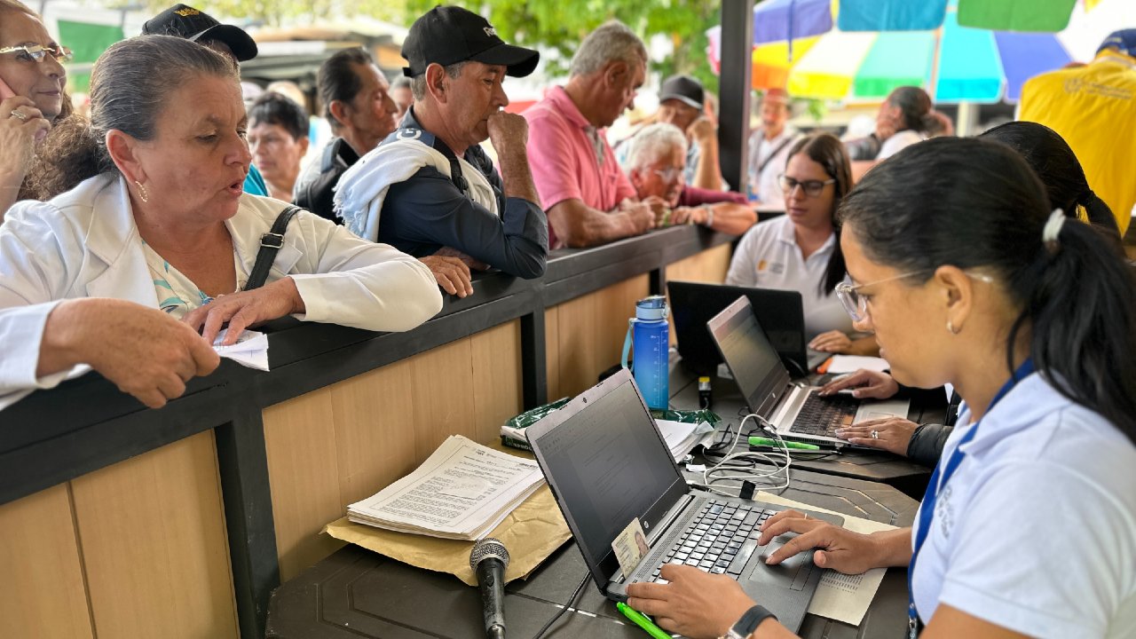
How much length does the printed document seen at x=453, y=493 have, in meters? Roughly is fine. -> 0.27 m
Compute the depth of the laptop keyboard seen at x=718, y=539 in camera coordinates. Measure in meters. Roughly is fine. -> 1.36 m
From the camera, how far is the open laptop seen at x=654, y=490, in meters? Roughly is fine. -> 1.42 m
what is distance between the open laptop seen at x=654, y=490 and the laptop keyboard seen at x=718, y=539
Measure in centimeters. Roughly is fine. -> 11 cm
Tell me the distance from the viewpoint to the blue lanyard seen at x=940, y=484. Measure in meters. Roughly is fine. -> 1.09 m
